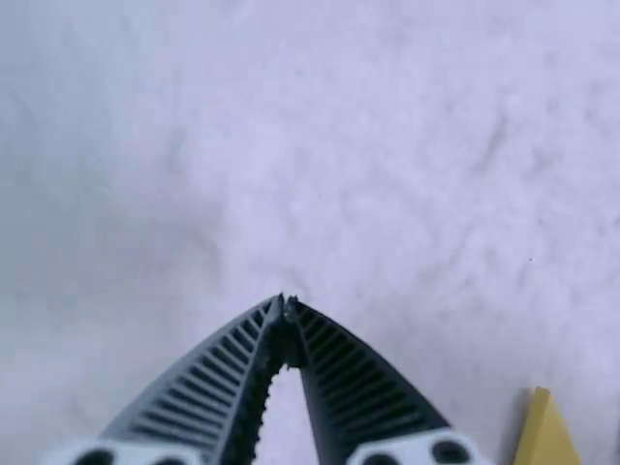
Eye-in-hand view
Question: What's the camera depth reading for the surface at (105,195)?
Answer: about 16.1 cm

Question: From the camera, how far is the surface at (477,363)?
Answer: about 17.4 cm

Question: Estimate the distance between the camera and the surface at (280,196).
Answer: about 16.9 cm

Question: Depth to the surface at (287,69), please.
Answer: about 17.3 cm

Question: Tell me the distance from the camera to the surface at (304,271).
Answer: about 16.8 cm

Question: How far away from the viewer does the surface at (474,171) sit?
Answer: about 17.9 cm

